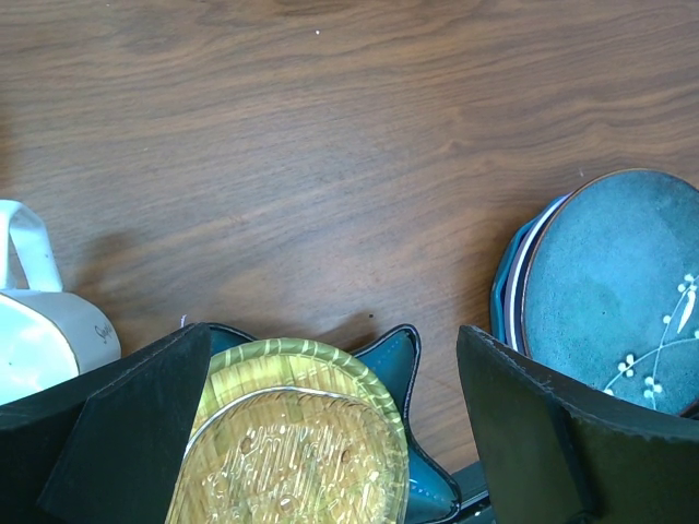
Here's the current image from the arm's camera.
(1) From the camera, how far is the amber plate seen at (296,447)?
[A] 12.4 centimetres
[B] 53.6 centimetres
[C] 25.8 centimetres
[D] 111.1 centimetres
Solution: C
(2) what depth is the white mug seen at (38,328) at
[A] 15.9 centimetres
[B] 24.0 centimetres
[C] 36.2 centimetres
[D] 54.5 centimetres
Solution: A
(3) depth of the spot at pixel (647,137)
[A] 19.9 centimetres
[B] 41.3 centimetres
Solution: B
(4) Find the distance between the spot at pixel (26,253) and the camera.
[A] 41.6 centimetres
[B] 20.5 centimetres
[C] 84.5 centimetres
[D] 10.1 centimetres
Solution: B
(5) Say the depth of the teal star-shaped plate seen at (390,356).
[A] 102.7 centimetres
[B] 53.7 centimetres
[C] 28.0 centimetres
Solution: C
